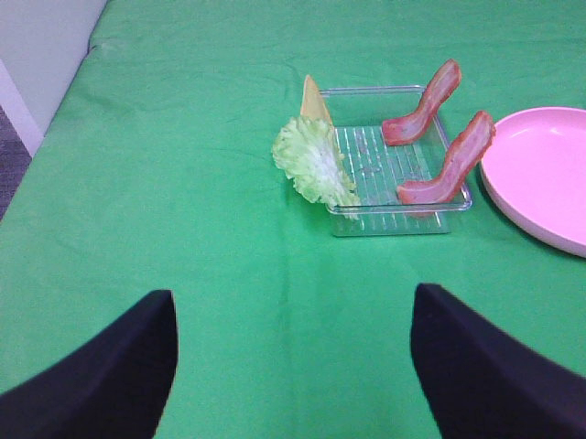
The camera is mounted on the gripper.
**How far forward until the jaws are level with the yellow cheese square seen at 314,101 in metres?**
0.390 m or so.

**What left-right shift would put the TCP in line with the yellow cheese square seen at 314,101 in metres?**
I'd say 0.031 m right.

